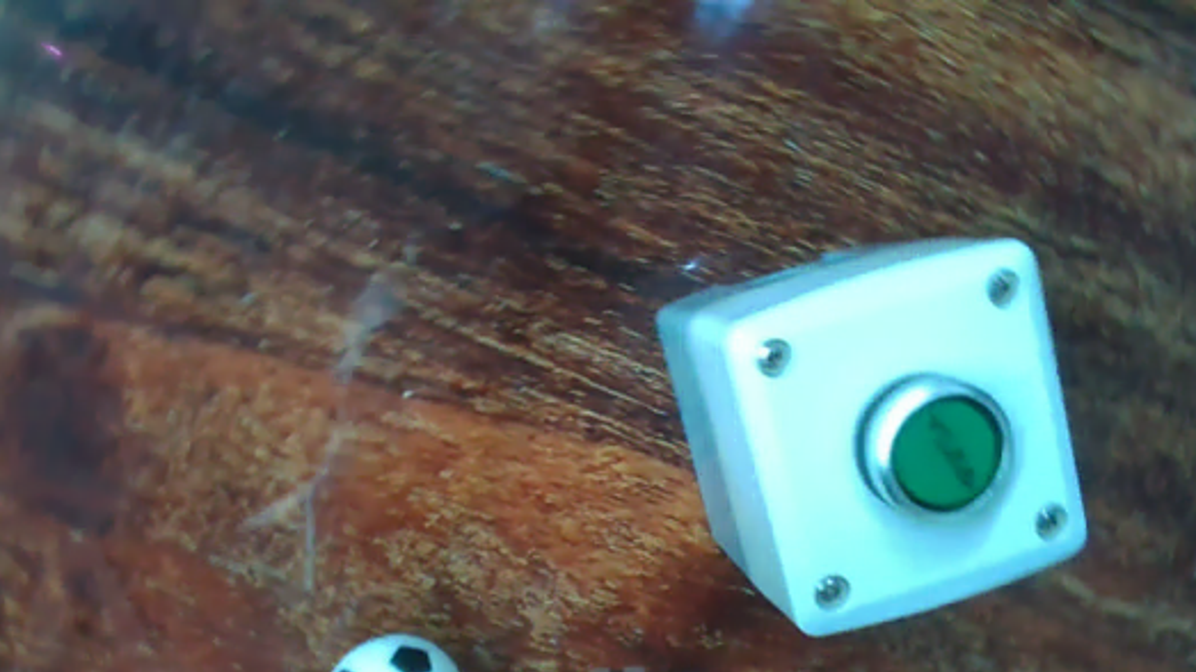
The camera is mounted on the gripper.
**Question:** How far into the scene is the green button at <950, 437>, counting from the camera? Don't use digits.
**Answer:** Twenty-one centimetres.

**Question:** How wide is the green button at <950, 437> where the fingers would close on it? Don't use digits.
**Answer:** Two centimetres.

